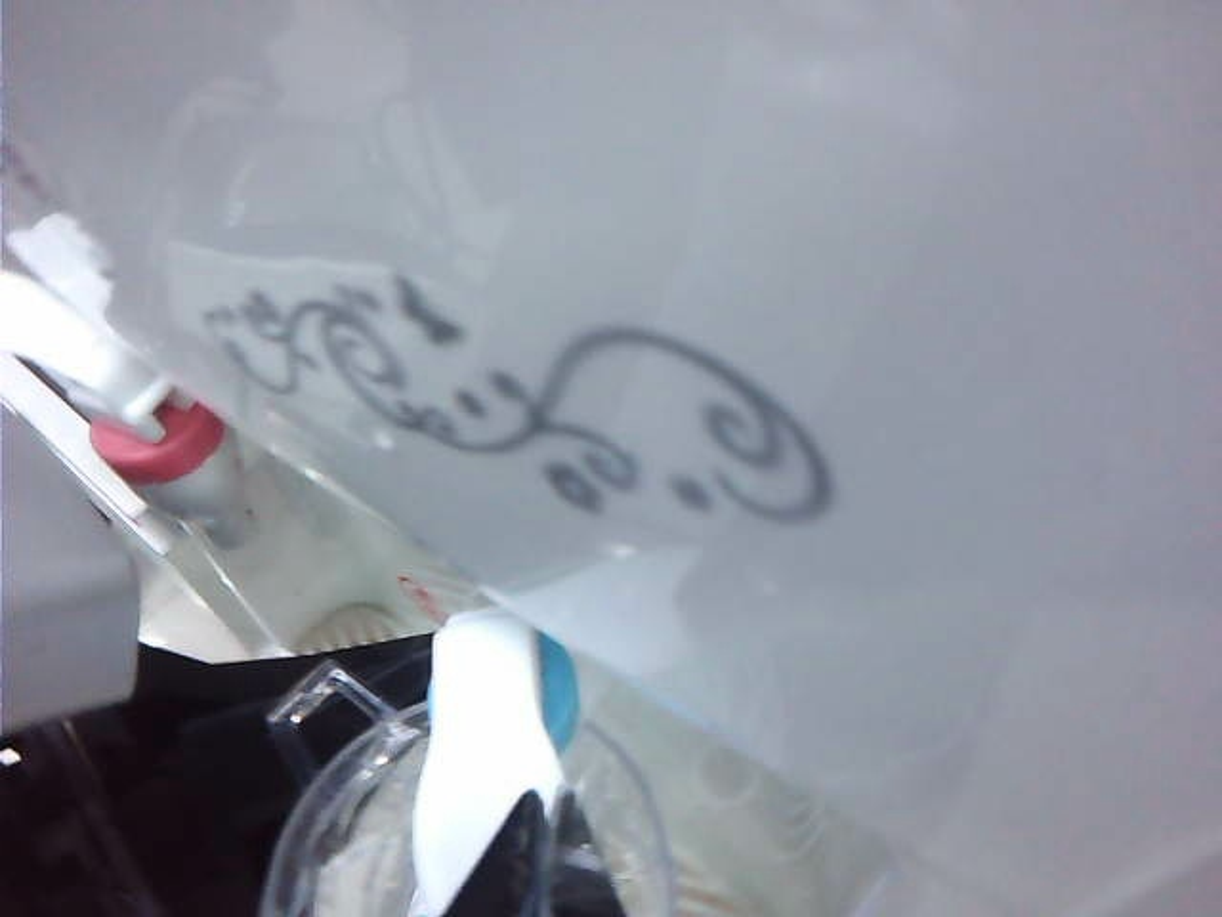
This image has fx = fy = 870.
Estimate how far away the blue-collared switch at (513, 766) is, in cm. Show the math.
True size ≈ 1.8 cm
Edges: (427, 756), (562, 772)
Apparent size = sqrt((562 - 427)^2 + (772 - 756)^2) = 136 px
Distance = focal length * true size / apparent size = 870 * 1.8 / 136 = 11.5 cm
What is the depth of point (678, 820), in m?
0.28
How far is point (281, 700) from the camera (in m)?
0.20
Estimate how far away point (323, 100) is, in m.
0.07
